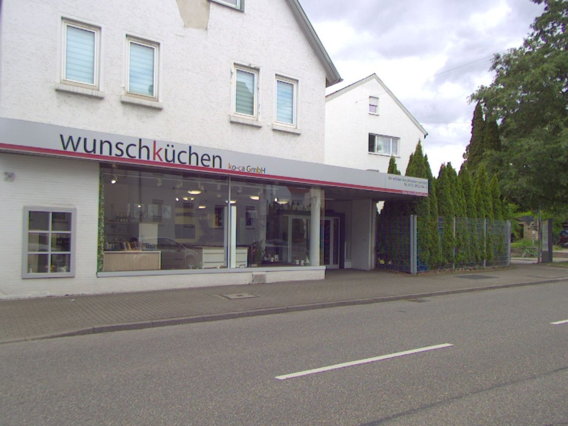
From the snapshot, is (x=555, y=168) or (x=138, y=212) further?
(x=555, y=168)

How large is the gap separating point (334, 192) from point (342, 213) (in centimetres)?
236

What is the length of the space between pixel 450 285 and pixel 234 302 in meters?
6.99

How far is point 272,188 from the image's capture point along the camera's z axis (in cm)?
1451

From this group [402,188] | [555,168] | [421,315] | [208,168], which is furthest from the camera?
[555,168]

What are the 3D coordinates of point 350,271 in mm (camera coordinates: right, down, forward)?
(2331, 2006, 15668)

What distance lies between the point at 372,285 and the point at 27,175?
922cm

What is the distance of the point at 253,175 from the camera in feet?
40.2

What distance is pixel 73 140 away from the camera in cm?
901

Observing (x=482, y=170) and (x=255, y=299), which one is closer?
(x=255, y=299)

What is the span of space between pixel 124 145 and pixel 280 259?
7084 millimetres

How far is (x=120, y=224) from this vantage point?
13668mm

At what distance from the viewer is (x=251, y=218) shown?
16.4 m

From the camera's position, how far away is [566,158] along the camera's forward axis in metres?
26.1

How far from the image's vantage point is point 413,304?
994 centimetres

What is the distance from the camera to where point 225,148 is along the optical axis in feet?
37.2

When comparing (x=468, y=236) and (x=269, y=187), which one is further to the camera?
(x=468, y=236)

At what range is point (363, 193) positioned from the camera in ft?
57.8

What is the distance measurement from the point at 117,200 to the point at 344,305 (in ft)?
26.8

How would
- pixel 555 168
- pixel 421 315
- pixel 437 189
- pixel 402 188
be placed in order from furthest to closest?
1. pixel 555 168
2. pixel 437 189
3. pixel 402 188
4. pixel 421 315

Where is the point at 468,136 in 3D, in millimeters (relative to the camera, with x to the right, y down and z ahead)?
(11476, -4543, 28638)

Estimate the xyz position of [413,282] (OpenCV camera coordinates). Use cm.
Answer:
(382, 202, 1330)

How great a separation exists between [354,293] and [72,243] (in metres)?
6.76
